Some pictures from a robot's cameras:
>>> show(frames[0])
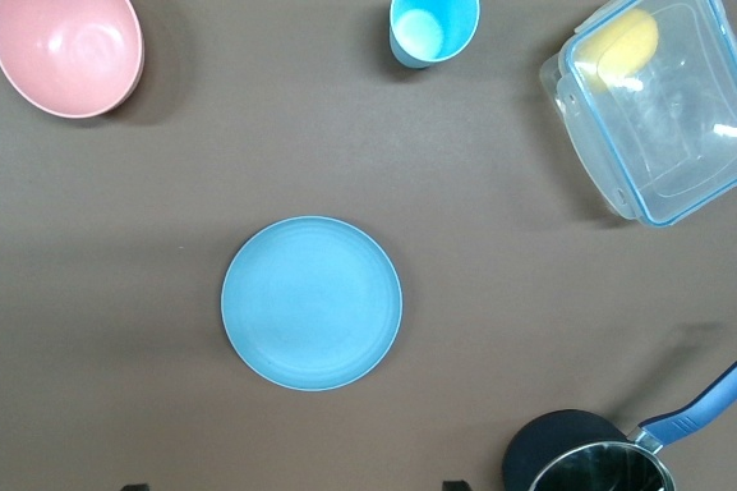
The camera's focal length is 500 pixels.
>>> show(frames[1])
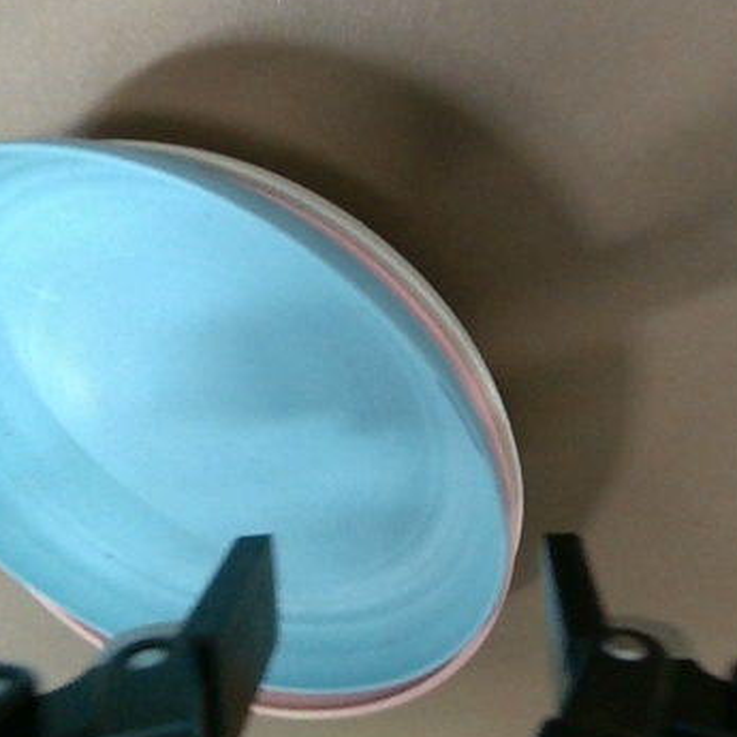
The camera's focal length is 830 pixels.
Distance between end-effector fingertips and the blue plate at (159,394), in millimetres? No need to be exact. 115 mm.
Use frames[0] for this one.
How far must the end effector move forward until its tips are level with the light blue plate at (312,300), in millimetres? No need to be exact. 412 mm.
